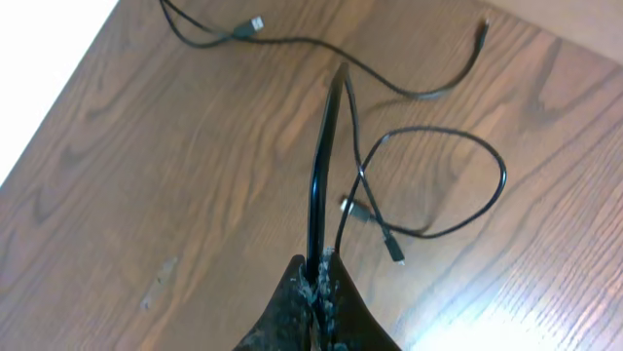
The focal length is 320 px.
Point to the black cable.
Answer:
(357, 143)

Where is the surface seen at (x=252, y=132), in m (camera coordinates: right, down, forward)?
(-0.071, -0.053, 0.402)

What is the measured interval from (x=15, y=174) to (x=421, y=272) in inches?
23.58

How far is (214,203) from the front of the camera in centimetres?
40.4

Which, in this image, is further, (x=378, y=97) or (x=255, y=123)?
(x=255, y=123)

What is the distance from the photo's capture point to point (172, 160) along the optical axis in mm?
423

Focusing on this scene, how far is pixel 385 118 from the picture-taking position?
369 mm

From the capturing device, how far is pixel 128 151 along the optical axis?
17.31 inches

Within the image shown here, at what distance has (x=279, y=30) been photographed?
408 millimetres

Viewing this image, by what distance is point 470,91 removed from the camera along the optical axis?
1.154ft

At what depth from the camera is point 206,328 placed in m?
0.390

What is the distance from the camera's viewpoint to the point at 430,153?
0.354m

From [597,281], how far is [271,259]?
33.8 cm

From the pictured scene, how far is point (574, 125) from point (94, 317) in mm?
627

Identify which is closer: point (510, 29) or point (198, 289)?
point (510, 29)

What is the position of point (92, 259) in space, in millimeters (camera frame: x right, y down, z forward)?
(-300, 119, 435)

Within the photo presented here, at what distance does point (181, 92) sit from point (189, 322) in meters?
0.301
